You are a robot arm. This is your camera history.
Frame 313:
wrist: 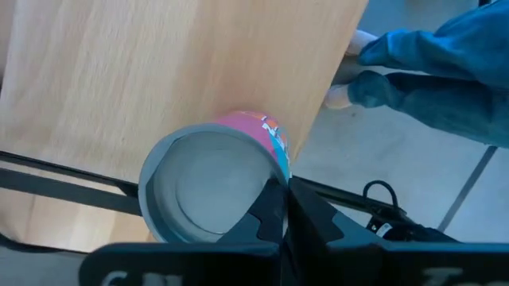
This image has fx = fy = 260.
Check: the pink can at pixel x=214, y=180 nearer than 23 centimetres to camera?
Yes.
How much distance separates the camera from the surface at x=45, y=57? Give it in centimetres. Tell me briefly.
Approximately 15.3 centimetres.
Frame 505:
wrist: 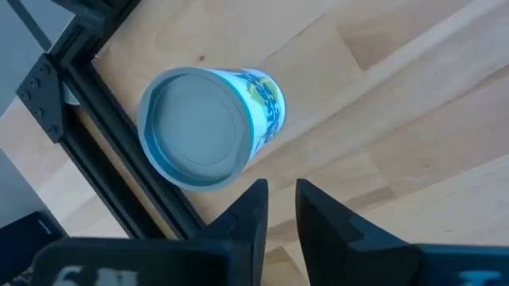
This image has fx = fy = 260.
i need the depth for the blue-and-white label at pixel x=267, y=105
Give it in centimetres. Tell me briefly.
About 15.4 centimetres from the camera.
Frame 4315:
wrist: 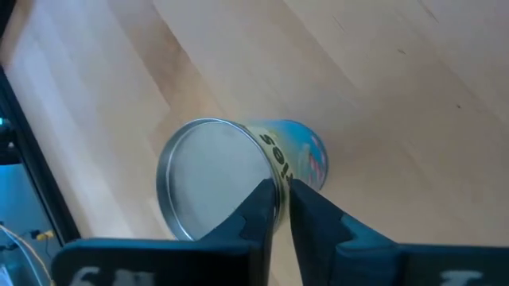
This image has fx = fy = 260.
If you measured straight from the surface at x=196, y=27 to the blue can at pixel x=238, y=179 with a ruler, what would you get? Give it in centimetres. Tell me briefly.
They're about 15.7 centimetres apart.
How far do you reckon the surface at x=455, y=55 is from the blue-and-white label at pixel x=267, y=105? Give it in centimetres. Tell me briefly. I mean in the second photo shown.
About 12.0 centimetres apart.
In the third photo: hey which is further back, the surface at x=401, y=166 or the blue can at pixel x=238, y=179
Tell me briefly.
The farther one is the surface at x=401, y=166.
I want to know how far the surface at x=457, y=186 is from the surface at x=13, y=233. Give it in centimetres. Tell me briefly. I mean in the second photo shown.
Best guess: 226.6 centimetres.
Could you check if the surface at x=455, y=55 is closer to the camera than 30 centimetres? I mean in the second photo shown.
Yes.
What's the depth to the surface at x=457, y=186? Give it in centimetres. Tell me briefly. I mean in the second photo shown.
17.8 centimetres, roughly.
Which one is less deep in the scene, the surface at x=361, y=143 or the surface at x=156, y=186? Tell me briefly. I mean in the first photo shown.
The surface at x=156, y=186, it seems.
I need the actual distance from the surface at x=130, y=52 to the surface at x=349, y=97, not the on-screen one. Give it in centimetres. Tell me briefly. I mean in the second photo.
Close to 18.7 centimetres.
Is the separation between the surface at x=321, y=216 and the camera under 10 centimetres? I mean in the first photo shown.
Yes.
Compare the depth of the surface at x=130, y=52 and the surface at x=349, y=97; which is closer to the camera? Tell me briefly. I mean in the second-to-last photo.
I'd say the surface at x=349, y=97.
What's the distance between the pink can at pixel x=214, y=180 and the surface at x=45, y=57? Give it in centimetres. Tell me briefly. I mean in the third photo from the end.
Straight line: 13.3 centimetres.
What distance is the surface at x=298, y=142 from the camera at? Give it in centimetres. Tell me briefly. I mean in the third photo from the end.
Estimated at 20.7 centimetres.
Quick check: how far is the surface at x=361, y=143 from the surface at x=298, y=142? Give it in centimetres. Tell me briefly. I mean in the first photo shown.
Estimated: 126.6 centimetres.
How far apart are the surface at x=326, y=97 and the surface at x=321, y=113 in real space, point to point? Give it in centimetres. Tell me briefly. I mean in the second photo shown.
It comes to 1.2 centimetres.
